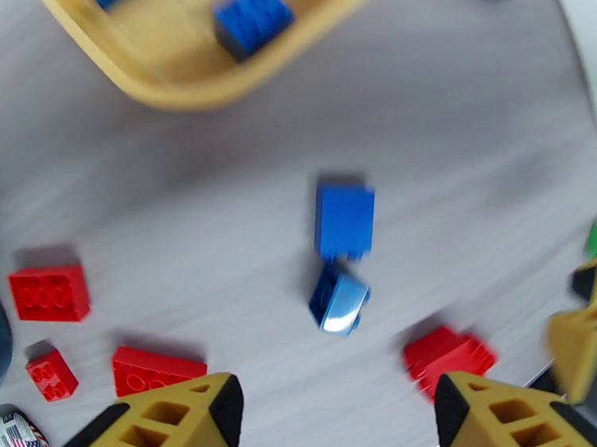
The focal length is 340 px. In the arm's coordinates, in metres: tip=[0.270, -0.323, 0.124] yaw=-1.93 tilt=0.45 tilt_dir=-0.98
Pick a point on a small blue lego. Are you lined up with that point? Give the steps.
Small blue lego: pixel (339, 297)
Spot straight below the gripper: (279, 292)
Error right in the image ≈ 0.028 m
Error up in the image ≈ 0.004 m
Image right, in the arm's axes = (cos(yaw), sin(yaw)) = (cos(-1.93), sin(-1.93)) = (-0.352, -0.936)
Image up, in the arm's axes = (-sin(yaw), cos(yaw)) = (0.936, -0.352)
Move = error right × image right + error up × image up = 0.028 × (-0.352, -0.936) + 0.004 × (0.936, -0.352) = (-0.006, -0.028) m
Target = tip + move = (0.270, -0.323) + (-0.006, -0.028) = (0.264, -0.351) m
Distance to move = √((-0.006)² + (-0.028)²) = 0.029 m
Lined up (within 0.02 m)? 0.029 ≥ 0.02, so no
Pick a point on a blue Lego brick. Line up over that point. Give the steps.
Blue Lego brick: pixel (343, 206)
Spot straight below the gripper: (279, 292)
Error right in the image ≈ 0.035 m
Error up in the image ≈ 0.052 m
Image right, in the arm's axes = (cos(yaw), sin(yaw)) = (cos(-1.93), sin(-1.93)) = (-0.352, -0.936)
Image up, in the arm's axes = (-sin(yaw), cos(yaw)) = (0.936, -0.352)
Move = error right × image right + error up × image up = 0.035 × (-0.352, -0.936) + 0.052 × (0.936, -0.352) = (0.036, -0.051) m
Target = tip + move = (0.270, -0.323) + (0.036, -0.051) = (0.306, -0.374) m
Distance to move = √(0.036² + (-0.051)²) = 0.062 m
Lined up before the move (within 0.02 m)? 0.062 ≥ 0.02, so no
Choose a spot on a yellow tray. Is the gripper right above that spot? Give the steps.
Yellow tray: pixel (155, 48)
Spot straight below the gripper: (279, 292)
Error right in the image ≈ -0.079 m
Error up in the image ≈ 0.151 m
Image right, in the arm's axes = (cos(yaw), sin(yaw)) = (cos(-1.93), sin(-1.93)) = (-0.352, -0.936)
Image up, in the arm's axes = (-sin(yaw), cos(yaw)) = (0.936, -0.352)
Move = error right × image right + error up × image up = -0.079 × (-0.352, -0.936) + 0.151 × (0.936, -0.352) = (0.169, 0.021) m
Target = tip + move = (0.270, -0.323) + (0.169, 0.021) = (0.439, -0.302) m
Distance to move = √(0.169² + 0.021²) = 0.170 m
Lined up (within 0.02 m)? 0.170 ≥ 0.02, so no
